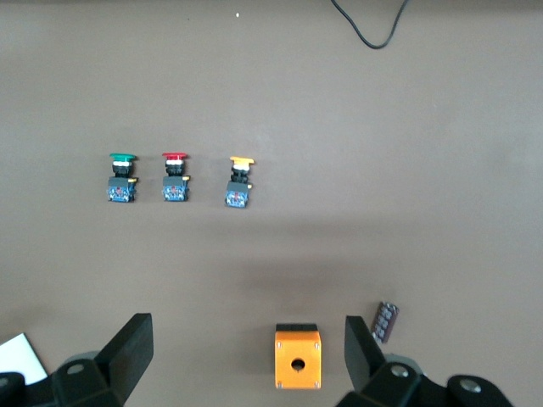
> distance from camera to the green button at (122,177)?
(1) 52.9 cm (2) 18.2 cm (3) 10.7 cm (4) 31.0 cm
(1) 52.9 cm
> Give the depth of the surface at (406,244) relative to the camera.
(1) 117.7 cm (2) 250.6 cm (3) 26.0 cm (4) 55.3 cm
(4) 55.3 cm
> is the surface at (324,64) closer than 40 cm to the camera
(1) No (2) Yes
(1) No
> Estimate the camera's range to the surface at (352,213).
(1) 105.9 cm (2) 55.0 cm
(2) 55.0 cm
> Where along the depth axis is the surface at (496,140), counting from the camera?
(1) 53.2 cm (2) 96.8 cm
(1) 53.2 cm
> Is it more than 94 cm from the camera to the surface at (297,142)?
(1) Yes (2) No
(2) No
